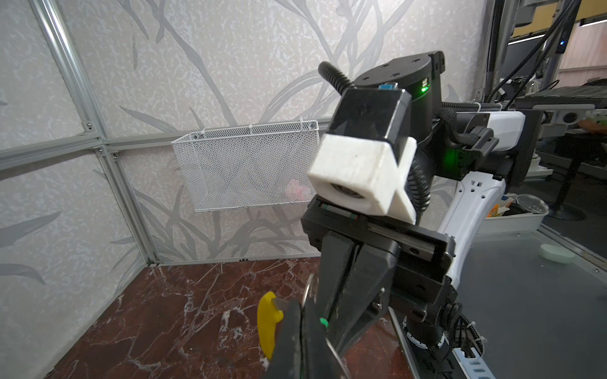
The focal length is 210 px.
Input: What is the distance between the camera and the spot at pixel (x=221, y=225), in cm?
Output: Estimated at 71.6 cm.
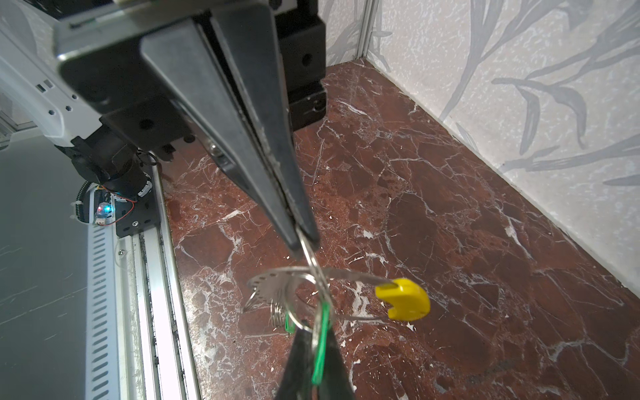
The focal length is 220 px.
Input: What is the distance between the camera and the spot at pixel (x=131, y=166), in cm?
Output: Estimated at 42.1 cm.
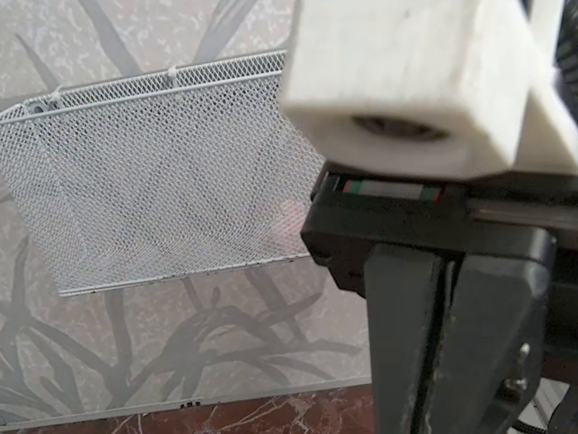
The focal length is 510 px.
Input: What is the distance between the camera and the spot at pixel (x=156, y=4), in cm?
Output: Estimated at 58.5 cm.
